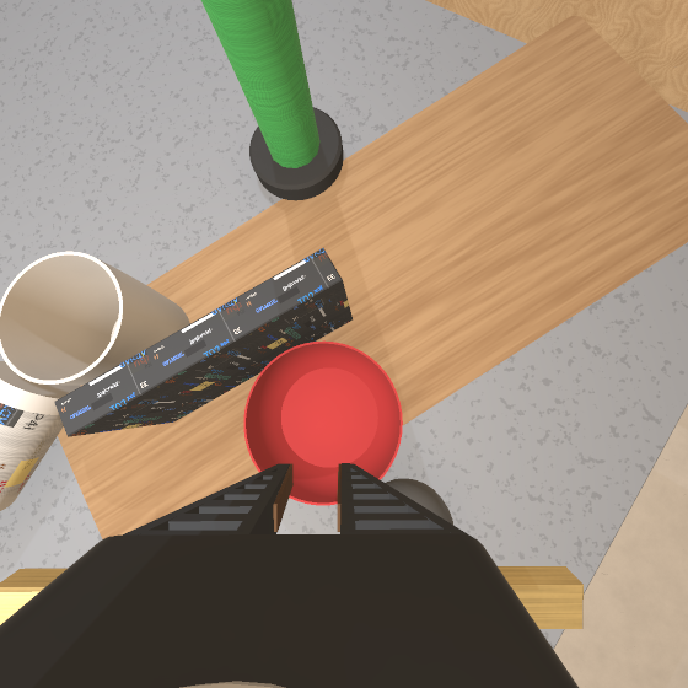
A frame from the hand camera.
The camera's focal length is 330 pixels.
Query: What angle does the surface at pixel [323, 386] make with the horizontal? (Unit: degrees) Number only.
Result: 0
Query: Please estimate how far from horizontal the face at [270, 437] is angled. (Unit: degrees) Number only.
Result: 60
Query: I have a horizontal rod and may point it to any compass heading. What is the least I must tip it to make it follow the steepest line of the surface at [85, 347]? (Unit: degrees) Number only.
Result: 86
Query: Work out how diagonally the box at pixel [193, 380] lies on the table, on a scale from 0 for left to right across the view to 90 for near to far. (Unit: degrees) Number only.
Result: 29
